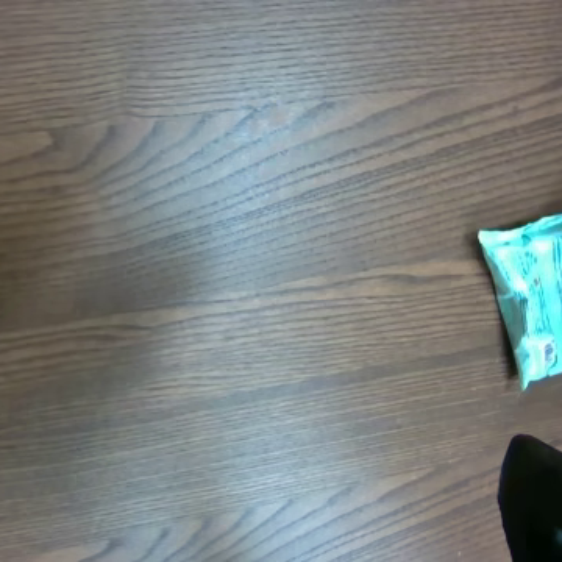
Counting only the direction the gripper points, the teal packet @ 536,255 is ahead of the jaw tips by 27.3 cm.
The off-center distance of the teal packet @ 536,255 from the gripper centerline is 22.7 cm to the right.
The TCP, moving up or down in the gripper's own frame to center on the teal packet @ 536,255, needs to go 7.3 cm down.
